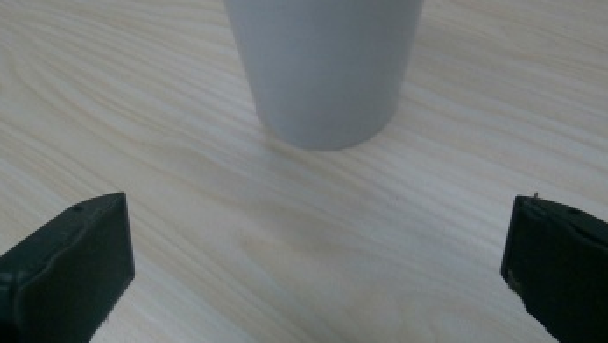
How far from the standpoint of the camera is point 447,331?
15.8 centimetres

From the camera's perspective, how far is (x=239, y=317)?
0.539ft

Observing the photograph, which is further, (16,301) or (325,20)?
(325,20)

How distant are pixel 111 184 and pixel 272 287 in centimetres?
10.6

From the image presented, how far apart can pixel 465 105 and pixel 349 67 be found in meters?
0.09

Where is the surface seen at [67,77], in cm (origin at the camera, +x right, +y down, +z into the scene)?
(-15.5, -6.2, 24.1)

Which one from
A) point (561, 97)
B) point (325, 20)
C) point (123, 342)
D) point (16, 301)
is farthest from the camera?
point (561, 97)

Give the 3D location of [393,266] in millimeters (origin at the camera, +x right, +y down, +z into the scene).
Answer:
(40, 43, 172)

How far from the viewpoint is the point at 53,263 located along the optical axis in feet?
0.19

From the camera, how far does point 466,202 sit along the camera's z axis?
18.5 cm

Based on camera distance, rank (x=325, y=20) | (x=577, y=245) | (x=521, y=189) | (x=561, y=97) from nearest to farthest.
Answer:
(x=577, y=245), (x=325, y=20), (x=521, y=189), (x=561, y=97)

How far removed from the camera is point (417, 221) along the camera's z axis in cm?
18.1

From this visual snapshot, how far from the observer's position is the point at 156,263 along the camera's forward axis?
17.8cm

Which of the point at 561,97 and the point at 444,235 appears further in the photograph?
the point at 561,97

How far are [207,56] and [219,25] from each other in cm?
2.9

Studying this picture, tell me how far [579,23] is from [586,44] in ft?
0.06

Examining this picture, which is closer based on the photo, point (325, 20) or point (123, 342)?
point (325, 20)

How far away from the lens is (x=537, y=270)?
0.08m

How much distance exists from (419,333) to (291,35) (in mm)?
129

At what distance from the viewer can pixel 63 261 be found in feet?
0.20

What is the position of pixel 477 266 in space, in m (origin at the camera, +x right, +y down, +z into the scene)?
(0.076, 0.042, 0.170)

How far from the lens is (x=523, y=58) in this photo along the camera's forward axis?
0.22 meters
